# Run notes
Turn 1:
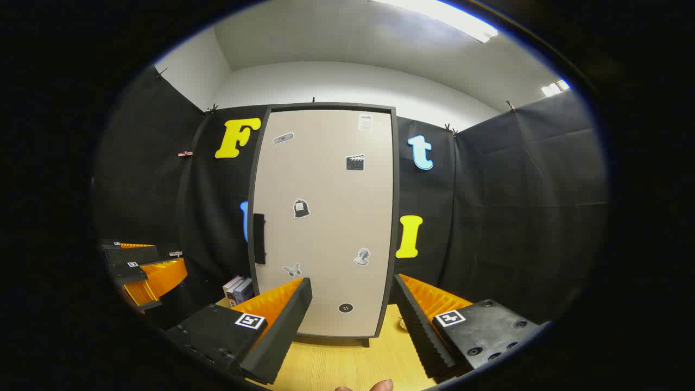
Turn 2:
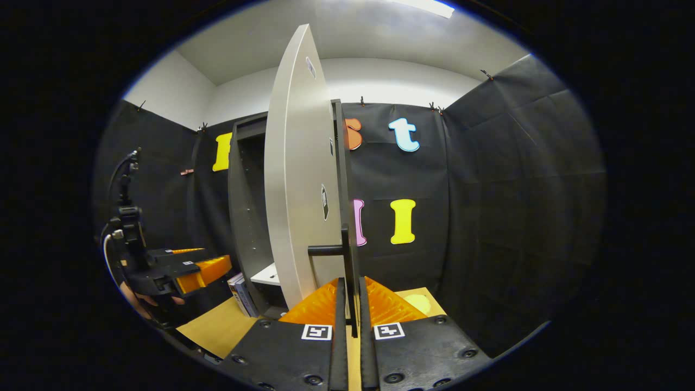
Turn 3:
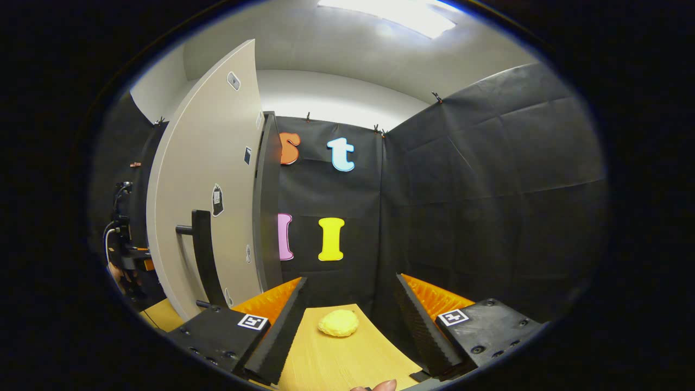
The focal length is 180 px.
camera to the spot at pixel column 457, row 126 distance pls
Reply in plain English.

About 568mm.

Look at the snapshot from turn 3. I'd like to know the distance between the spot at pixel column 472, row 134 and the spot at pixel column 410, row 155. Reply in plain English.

I'd say 401mm.

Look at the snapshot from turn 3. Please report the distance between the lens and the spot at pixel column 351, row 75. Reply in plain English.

Roughly 1429mm from the viewpoint.

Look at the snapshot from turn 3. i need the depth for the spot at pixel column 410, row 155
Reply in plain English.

878mm from the camera.

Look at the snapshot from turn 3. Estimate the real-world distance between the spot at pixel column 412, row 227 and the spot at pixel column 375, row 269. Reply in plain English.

About 452mm apart.

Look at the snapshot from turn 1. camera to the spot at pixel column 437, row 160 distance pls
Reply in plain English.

Roughly 1017mm from the viewpoint.

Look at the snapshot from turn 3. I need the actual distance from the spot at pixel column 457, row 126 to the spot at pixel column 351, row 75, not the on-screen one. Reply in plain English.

The distance is about 1502mm.

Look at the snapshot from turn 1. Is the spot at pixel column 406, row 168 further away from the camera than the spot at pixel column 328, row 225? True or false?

True

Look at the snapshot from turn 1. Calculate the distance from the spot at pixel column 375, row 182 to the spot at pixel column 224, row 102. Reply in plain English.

It comes to 1205mm.

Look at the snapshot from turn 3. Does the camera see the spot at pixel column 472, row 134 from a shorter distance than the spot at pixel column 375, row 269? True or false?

True

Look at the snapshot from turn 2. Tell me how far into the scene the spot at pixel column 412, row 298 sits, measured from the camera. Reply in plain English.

It's about 571mm away.

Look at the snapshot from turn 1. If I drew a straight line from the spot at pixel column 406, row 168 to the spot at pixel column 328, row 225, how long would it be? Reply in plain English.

Around 782mm, point to point.

